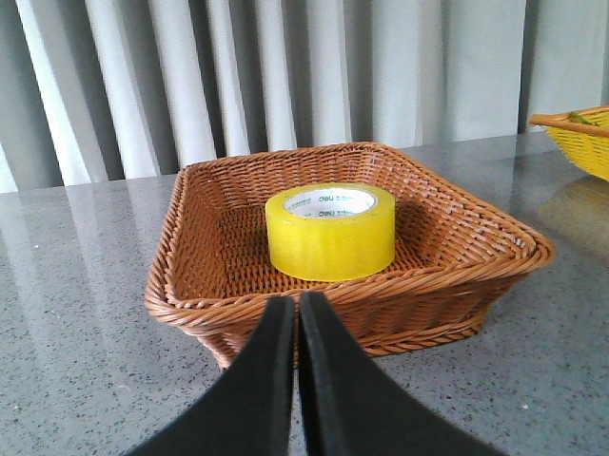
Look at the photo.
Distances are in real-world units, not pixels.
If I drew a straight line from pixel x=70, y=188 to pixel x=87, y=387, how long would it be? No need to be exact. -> ~49 cm
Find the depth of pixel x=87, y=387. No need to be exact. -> ~29 cm
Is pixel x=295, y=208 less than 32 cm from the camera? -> no
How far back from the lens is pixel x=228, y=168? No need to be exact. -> ~53 cm
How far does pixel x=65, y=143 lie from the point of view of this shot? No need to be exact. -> ~71 cm
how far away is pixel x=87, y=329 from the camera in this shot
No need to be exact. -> ~35 cm
